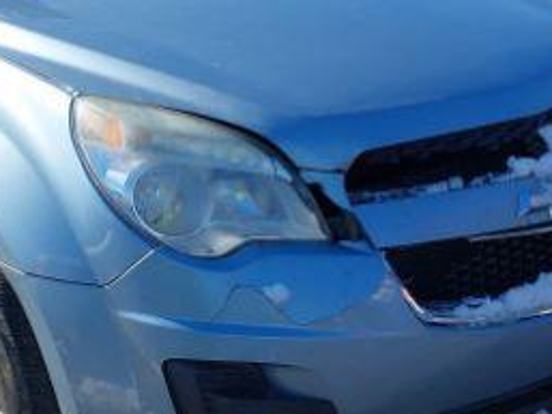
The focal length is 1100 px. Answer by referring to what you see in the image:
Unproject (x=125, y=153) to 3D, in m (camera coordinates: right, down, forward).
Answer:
(-0.30, -0.11, 2.19)

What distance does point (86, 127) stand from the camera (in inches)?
87.5

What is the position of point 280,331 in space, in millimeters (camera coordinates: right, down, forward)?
(6, 234, 2103)

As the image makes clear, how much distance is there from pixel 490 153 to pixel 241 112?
54cm

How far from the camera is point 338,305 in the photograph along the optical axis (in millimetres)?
2125

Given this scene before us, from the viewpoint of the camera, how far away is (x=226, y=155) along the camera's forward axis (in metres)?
2.19

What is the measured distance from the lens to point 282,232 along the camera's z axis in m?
2.16

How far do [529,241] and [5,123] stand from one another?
44.9 inches

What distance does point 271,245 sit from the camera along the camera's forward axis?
2145 millimetres

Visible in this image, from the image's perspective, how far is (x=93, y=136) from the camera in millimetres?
2211

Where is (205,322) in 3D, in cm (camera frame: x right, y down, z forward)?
(-13, 22, 209)

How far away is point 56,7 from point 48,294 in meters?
0.85

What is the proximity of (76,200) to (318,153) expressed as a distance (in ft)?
1.60

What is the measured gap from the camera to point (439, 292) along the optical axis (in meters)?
2.26

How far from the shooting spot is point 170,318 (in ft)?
6.88

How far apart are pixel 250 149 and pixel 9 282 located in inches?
23.4

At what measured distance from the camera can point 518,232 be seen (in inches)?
93.1

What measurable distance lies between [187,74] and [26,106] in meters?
0.35
